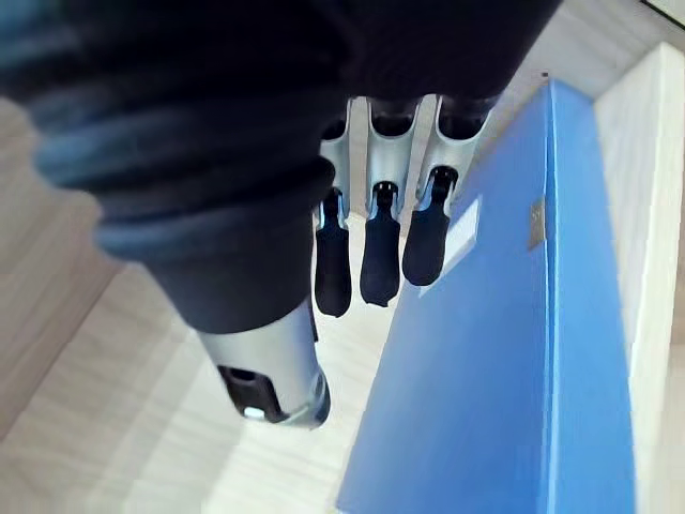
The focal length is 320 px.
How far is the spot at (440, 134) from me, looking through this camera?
10.9 centimetres
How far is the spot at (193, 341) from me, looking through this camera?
38.7 centimetres
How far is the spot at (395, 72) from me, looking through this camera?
6.3 centimetres
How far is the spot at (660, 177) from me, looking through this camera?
15.9 centimetres
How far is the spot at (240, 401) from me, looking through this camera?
8.0 centimetres
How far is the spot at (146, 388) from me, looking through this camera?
36.2 centimetres
